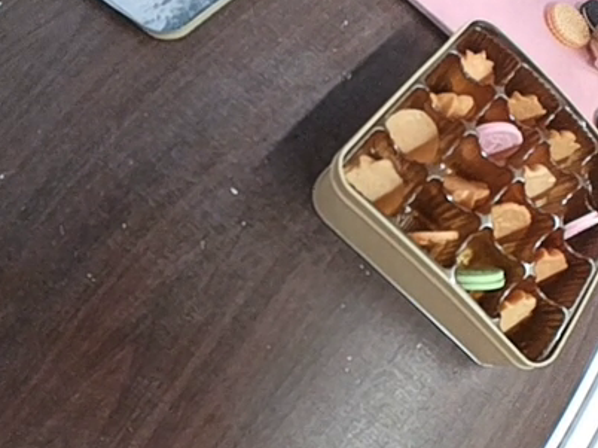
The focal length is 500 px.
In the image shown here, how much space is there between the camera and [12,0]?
313 mm

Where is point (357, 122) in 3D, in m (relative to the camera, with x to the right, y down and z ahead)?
(0.040, -0.071, 0.344)

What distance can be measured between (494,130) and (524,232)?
71 mm

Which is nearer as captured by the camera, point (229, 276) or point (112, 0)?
point (229, 276)

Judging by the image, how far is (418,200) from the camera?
29.3cm

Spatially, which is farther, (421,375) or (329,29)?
(329,29)

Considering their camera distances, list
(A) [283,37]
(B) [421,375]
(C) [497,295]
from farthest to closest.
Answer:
(A) [283,37], (B) [421,375], (C) [497,295]

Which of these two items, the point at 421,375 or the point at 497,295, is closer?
the point at 497,295

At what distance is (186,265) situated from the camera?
296mm

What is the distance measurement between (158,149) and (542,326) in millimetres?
272

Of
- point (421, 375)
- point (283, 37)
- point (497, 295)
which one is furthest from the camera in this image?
point (283, 37)

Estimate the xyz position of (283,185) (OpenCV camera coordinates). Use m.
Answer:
(-0.010, -0.025, 0.321)

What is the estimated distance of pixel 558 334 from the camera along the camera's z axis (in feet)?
0.92

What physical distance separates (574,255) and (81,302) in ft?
1.05

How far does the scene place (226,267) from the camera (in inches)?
11.87

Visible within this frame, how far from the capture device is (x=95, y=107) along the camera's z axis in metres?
0.31

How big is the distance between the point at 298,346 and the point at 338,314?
32mm

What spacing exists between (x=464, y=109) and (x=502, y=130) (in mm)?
29

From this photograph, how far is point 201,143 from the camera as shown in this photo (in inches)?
12.46

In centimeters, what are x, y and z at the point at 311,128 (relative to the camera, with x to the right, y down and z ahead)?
(0.8, -6.4, 33.5)

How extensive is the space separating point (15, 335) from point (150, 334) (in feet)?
0.28

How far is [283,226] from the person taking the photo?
31.5 centimetres

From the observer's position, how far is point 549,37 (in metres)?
0.41
